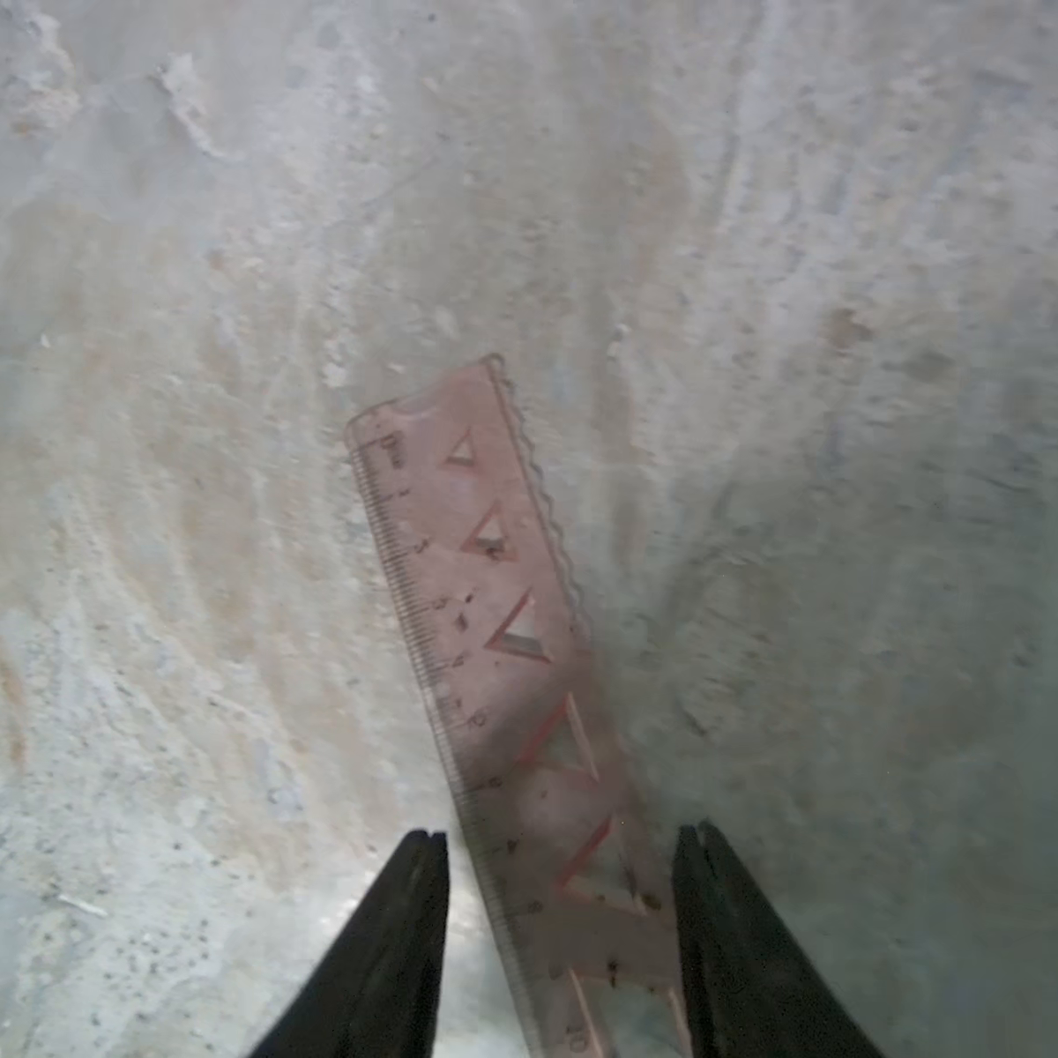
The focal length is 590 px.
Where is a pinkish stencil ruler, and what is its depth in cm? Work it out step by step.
Location: (572, 875)
Opposite edges: (440, 749), (600, 700)
Size in the image = sqrt((600 - 440)**2 + (749 - 700)**2) = 167 px
Actual size ~ 3.1 cm
Depth = focal length * actual size / size in the image = 590 * 3.1 / 167 = 11.0 cm
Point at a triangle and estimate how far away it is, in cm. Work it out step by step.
Location: (519, 637)
Opposite edges: (517, 655), (531, 593)
Size in the image = sqrt((531 - 517)**2 + (655 - 593)**2) = 64 px
Actual size ~ 1.1 cm
Depth = focal length * actual size / size in the image = 590 * 1.1 / 64 = 10.1 cm
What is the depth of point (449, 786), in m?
0.11
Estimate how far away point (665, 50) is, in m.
0.11
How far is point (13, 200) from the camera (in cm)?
12.9
